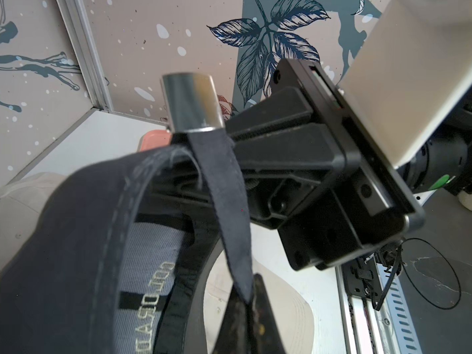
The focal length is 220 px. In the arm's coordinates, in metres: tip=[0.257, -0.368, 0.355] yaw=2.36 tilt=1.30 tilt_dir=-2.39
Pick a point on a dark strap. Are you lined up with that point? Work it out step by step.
Dark strap: pixel (211, 144)
Going straight down, the gripper lands at: (244, 284)
Gap right in the picture ≈ -0.018 m
Gap up in the picture ≈ 0.026 m
Picture right, in the arm's axes = (cos(yaw), sin(yaw)) = (cos(2.36), sin(2.36)) = (-0.710, 0.704)
Picture up, in the arm's axes = (-sin(yaw), cos(yaw)) = (-0.704, -0.710)
Move = gap right × picture right + gap up × picture up = -0.018 × (-0.710, 0.704) + 0.026 × (-0.704, -0.710) = (-0.006, -0.031) m
Target = tip + move = (0.257, -0.368) + (-0.006, -0.031) = (0.251, -0.399) m
Length of the move = √((-0.006)² + (-0.031)²) = 0.032 m
Lined up (within 0.02 m)? 0.032 ≥ 0.02, so no
